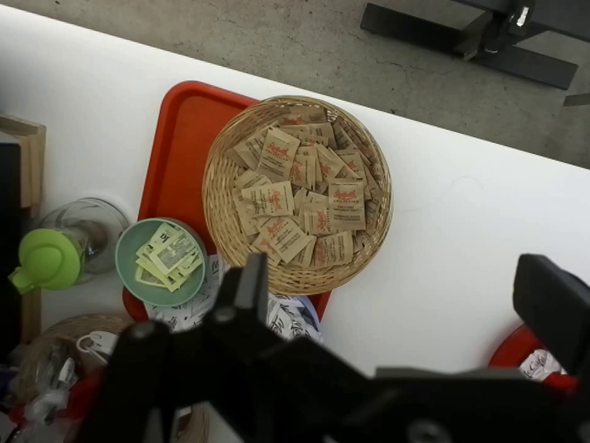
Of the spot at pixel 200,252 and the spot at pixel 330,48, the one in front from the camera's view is the spot at pixel 200,252.
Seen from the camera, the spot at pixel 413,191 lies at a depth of 58.2 cm.
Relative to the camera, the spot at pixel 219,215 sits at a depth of 53.4 cm.
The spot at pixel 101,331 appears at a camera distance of 64.2 cm.
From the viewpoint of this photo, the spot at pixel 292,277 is 52.9 cm away.
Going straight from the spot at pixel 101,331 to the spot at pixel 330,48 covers 110.2 cm.
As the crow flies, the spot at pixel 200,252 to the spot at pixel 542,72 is 120.8 cm.
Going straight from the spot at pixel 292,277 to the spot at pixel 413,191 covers 19.5 cm.
